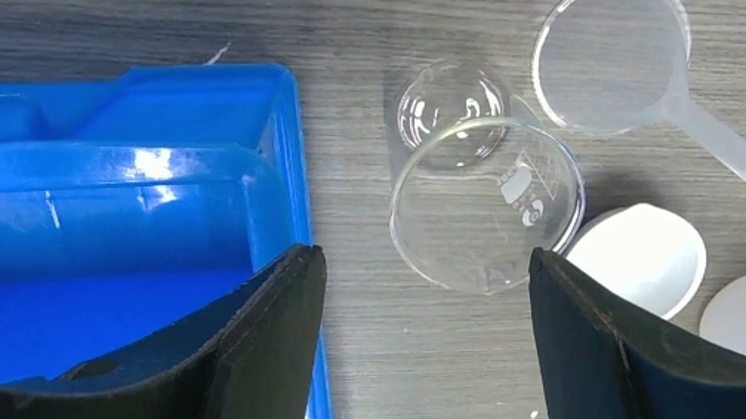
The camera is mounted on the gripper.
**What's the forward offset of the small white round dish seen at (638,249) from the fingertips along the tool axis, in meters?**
Something like 0.057 meters.

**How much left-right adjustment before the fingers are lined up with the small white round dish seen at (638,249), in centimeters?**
9.0 centimeters to the right to line up with the small white round dish seen at (638,249).

